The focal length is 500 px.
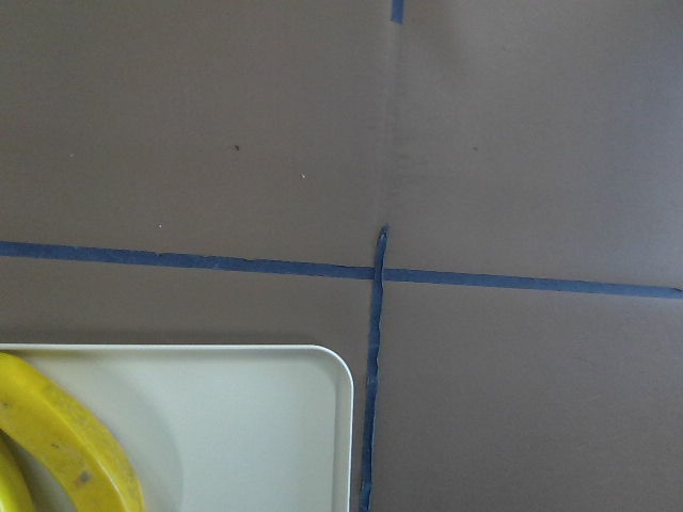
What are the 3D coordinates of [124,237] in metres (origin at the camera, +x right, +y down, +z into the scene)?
(-0.156, -0.015, 0.355)

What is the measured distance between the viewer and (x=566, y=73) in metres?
0.44

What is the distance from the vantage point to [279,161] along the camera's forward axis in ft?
1.25

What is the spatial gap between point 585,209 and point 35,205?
1.444 ft

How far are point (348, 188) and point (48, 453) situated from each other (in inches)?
10.75

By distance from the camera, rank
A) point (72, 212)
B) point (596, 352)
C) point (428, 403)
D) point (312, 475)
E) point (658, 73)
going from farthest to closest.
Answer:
point (658, 73), point (596, 352), point (428, 403), point (312, 475), point (72, 212)

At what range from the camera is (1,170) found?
33.9 centimetres

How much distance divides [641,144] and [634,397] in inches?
9.13

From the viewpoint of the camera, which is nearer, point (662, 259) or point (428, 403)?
point (428, 403)

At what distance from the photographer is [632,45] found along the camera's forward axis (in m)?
0.46

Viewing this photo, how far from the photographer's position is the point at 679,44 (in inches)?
18.66

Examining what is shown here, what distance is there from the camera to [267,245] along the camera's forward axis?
0.38 metres

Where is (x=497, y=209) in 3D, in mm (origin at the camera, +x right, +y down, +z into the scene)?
(133, -42, 423)

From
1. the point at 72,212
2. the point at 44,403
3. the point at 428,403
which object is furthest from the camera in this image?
the point at 428,403

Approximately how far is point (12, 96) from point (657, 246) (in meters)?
0.54

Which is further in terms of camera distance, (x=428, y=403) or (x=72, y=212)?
(x=428, y=403)

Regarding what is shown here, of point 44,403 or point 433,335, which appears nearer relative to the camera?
point 44,403

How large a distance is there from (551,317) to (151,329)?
0.33m

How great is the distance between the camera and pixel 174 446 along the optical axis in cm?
35.6

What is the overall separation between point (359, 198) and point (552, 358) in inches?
8.57

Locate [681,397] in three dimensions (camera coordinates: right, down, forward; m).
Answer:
(0.315, 0.128, 0.458)

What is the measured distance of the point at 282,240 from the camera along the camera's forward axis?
0.38 metres

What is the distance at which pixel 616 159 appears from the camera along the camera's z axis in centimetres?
45.2
